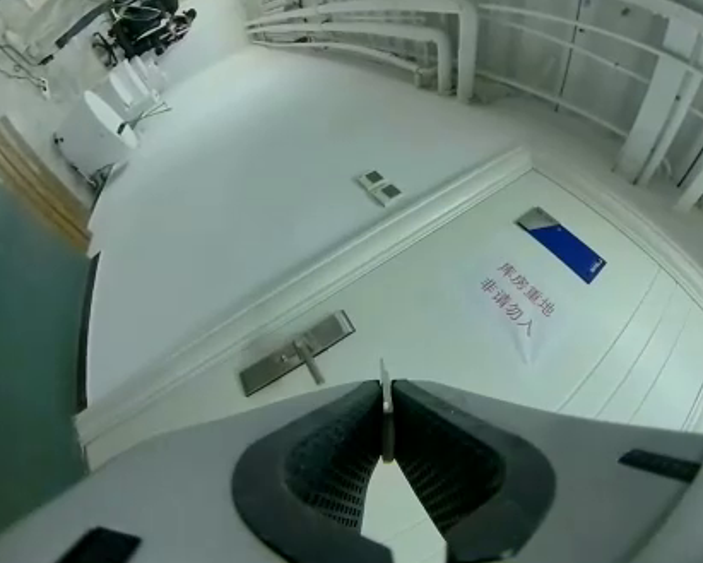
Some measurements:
Depth-wise, of the door lock at pixel (296, 356) and the surface at (505, 337), the nearer is the surface at (505, 337).
The camera is separated from the surface at (589, 192) by 66.1 centimeters.
Judging by eye, the surface at (474, 69) is 94.4 centimeters from the camera.
The picture puts the surface at (442, 35) at a depth of 92.2 centimeters.
The surface at (577, 262) has a depth from the camera of 57.9 centimeters.
From the lens, the surface at (329, 101) is about 143.0 centimeters away.
From the lens, the surface at (366, 226) is about 82.2 centimeters away.
